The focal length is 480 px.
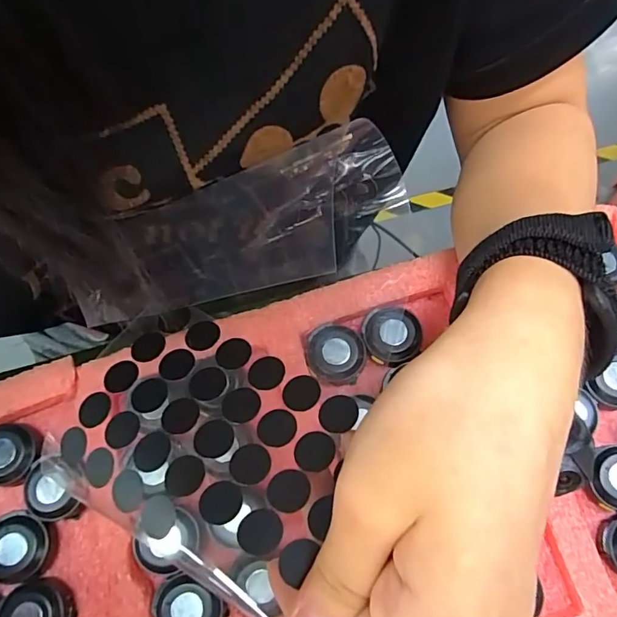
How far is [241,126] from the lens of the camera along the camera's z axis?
187mm

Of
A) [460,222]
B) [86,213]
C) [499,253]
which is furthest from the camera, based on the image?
[460,222]

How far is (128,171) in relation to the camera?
18.6 cm

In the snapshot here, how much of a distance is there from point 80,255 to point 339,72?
0.12m

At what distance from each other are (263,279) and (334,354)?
114 millimetres

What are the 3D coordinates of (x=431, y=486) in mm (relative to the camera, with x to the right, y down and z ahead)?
(28, 40, 101)

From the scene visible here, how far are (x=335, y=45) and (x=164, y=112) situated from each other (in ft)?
0.21

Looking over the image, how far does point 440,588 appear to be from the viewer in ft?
0.31

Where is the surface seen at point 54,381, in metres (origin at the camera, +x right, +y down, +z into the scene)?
(-0.123, 0.037, 0.238)

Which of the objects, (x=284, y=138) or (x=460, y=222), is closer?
(x=284, y=138)

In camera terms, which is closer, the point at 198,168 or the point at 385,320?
the point at 198,168

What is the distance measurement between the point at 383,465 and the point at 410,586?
0.089ft

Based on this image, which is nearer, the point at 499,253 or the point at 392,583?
the point at 392,583

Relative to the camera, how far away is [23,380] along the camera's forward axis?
0.24 m

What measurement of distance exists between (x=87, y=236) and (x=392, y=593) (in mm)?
150

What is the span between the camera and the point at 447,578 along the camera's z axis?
9.5cm

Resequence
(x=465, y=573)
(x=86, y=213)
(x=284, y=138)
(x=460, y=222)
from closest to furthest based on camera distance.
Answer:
(x=465, y=573) < (x=86, y=213) < (x=284, y=138) < (x=460, y=222)

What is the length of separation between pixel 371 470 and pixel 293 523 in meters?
0.04

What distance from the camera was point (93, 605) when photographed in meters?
0.21

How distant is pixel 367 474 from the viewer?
10.9 centimetres

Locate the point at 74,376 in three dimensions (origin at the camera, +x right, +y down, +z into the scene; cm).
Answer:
(-11.4, 3.5, 24.0)

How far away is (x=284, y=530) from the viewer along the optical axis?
5.46 inches

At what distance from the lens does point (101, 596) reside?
0.692 ft
